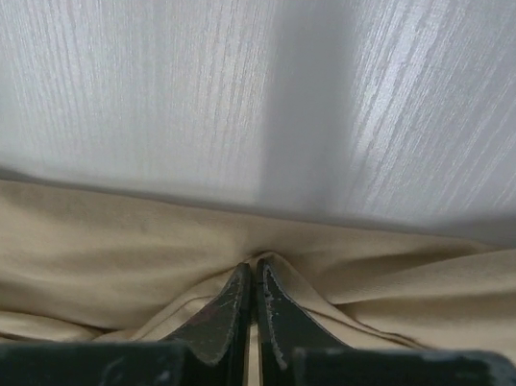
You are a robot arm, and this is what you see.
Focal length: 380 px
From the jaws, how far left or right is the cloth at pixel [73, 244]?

7.7 centimetres to the left

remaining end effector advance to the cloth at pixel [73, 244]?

1.3 centimetres

